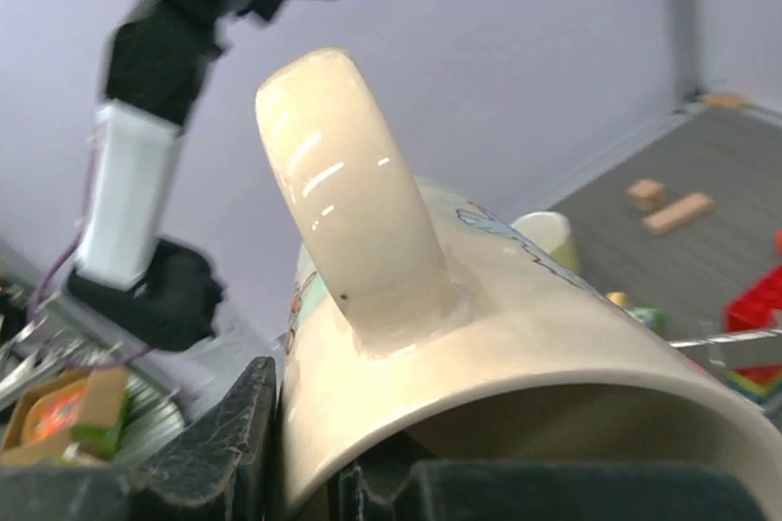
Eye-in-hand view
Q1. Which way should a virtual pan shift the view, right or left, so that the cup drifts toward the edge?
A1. left

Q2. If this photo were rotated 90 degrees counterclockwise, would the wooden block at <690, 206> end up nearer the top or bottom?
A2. top

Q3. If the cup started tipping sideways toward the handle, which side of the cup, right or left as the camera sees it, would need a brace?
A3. left

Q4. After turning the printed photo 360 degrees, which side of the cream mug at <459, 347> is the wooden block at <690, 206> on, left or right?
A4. right

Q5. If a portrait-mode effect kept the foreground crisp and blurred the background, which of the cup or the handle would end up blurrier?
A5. the cup

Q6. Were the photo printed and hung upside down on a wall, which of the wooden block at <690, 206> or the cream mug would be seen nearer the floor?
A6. the wooden block

